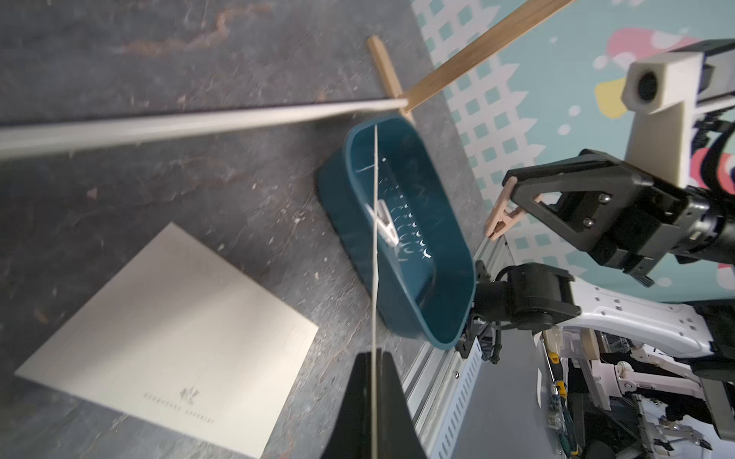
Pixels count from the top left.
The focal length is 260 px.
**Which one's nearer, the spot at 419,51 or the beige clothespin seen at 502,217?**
the beige clothespin seen at 502,217

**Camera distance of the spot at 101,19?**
about 175 millimeters

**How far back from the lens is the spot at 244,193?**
about 218 millimeters

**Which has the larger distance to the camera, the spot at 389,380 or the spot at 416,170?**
the spot at 416,170

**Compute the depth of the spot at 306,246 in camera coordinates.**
about 250 millimeters

